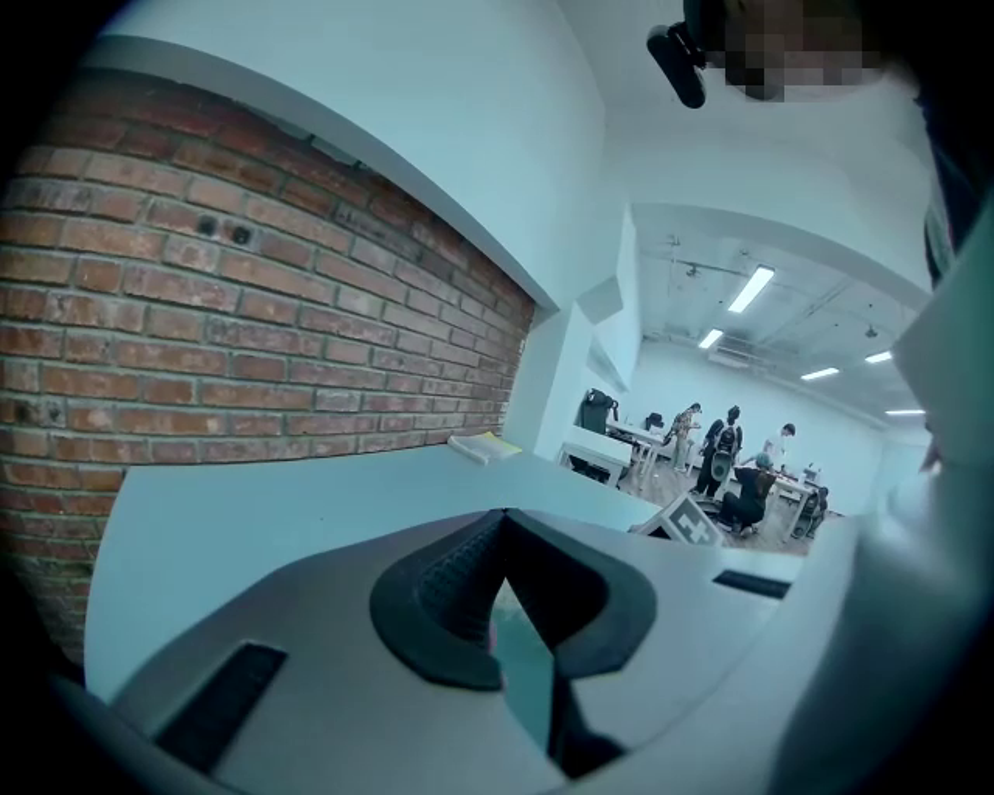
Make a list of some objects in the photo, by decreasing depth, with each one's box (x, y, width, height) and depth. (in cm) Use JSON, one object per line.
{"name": "white table", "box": [607, 419, 58, 59], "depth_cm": 303.4}
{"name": "white table", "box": [559, 425, 73, 64], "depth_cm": 135.7}
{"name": "white paper stack", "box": [447, 432, 75, 32], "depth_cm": 86.7}
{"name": "white sign with cross", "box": [662, 494, 62, 53], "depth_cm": 16.5}

